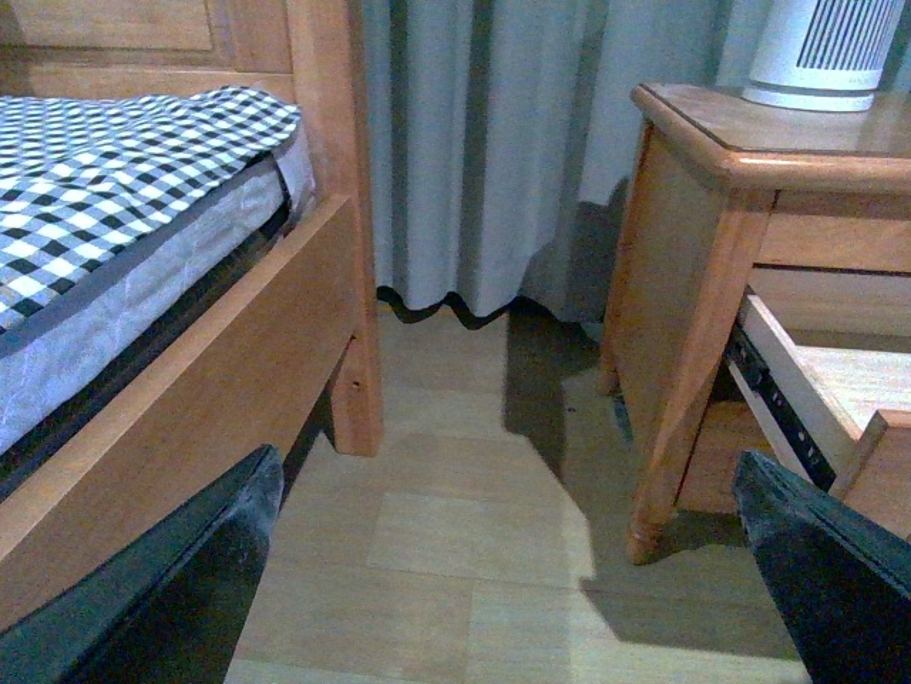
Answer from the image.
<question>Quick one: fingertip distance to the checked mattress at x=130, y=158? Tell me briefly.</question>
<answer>Around 37.2 centimeters, I'd say.</answer>
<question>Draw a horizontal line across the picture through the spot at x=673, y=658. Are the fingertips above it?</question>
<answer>Yes.</answer>
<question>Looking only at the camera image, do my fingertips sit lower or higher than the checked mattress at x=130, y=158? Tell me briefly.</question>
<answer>The fingertips are lower in the camera image.</answer>
